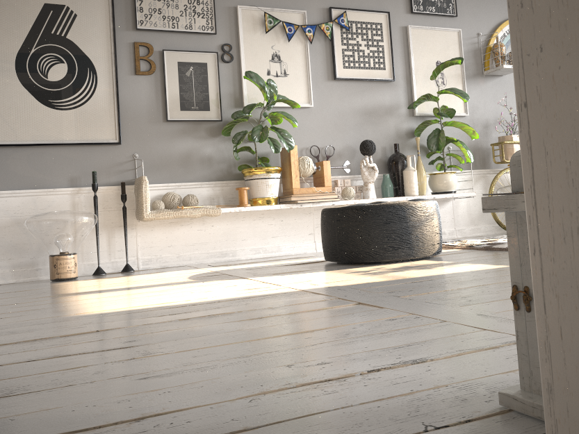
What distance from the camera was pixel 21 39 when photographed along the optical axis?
4.09 m

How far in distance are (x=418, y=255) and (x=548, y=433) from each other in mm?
2935

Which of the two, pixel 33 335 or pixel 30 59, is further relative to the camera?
pixel 30 59

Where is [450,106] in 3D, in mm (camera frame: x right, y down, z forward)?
(1439, -990, 5420)

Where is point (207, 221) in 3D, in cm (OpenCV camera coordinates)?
(-60, 3, 457)

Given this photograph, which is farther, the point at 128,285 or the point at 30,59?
the point at 30,59

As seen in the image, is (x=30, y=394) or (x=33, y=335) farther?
(x=33, y=335)

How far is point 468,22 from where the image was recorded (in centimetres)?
555

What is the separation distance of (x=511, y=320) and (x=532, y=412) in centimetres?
74

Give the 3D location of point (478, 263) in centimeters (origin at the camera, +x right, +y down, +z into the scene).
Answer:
(96, 24, 311)

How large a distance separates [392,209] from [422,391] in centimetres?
242

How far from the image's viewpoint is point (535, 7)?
53cm

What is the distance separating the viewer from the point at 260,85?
4.32 meters

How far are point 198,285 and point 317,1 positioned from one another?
292 cm

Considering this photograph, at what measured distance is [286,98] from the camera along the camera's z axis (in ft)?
14.8

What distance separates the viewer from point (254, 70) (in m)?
4.72

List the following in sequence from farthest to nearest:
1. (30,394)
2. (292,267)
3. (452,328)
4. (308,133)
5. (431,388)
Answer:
(308,133), (292,267), (452,328), (30,394), (431,388)

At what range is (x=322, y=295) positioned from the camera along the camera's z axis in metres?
2.35

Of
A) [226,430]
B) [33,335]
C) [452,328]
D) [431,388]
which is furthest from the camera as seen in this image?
[33,335]

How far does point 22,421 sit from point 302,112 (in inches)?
159

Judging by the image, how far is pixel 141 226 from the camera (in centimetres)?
439

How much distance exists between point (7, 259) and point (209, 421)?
3502 mm

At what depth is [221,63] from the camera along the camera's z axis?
15.2ft
